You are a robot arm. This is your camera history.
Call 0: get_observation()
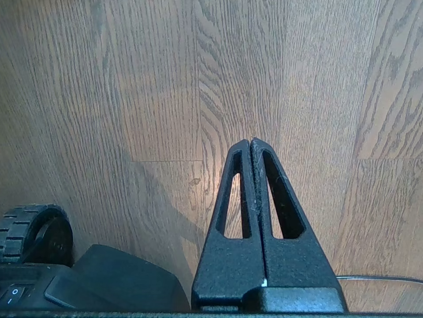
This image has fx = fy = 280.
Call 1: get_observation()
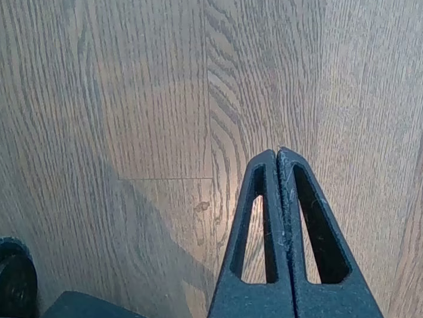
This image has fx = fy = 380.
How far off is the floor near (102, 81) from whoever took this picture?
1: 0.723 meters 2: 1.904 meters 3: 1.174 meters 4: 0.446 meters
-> 4: 0.446 meters
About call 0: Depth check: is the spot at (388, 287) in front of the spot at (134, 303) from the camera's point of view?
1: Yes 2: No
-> 2: No
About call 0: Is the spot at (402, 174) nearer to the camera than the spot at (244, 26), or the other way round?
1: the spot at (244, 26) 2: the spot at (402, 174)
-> 1: the spot at (244, 26)
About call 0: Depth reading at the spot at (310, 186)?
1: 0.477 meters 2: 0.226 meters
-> 1: 0.477 meters
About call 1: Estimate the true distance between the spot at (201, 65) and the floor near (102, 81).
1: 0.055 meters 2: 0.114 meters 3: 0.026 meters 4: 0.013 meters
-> 2: 0.114 meters
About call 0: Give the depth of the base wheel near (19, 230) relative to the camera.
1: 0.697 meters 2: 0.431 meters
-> 2: 0.431 meters
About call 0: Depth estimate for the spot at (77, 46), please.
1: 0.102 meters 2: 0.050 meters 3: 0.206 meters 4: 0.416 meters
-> 4: 0.416 meters
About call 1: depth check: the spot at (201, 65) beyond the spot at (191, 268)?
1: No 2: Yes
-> 1: No
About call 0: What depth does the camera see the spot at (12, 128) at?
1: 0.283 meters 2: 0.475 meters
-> 2: 0.475 meters
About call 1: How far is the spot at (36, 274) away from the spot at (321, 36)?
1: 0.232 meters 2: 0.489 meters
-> 2: 0.489 meters
